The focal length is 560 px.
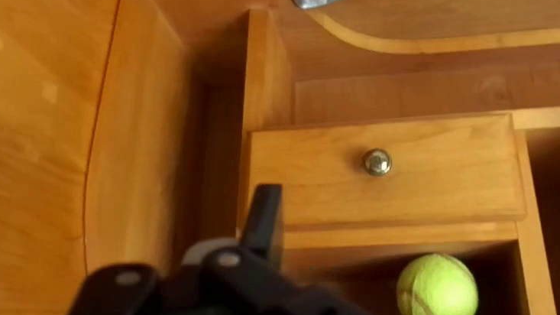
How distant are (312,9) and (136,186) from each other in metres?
0.225

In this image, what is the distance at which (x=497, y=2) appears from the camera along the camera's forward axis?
515 mm

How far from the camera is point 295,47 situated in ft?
1.871

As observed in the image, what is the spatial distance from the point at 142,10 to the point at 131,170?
14.0cm

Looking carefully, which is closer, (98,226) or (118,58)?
(98,226)

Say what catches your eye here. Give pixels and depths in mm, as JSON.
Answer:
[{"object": "tennis ball", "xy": [436, 292], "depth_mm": 403}, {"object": "small round metal knob", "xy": [377, 162], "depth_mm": 400}]

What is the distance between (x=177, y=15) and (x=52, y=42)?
0.161 meters

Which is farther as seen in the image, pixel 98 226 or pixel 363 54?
pixel 363 54

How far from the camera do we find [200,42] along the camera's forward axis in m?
0.569

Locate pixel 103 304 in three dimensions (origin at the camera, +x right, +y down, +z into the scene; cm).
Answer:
(-3.1, 2.6, 10.3)

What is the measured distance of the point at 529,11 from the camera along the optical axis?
1.723 feet

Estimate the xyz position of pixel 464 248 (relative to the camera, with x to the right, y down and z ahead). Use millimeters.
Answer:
(137, 67, 409)

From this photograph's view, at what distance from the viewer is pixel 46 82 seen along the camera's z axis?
14.95 inches

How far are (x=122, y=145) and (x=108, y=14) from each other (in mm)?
104

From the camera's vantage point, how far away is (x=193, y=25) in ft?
1.773

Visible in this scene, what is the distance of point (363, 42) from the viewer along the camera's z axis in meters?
0.566

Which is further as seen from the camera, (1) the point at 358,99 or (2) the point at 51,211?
(1) the point at 358,99

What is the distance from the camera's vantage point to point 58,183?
38.8 cm
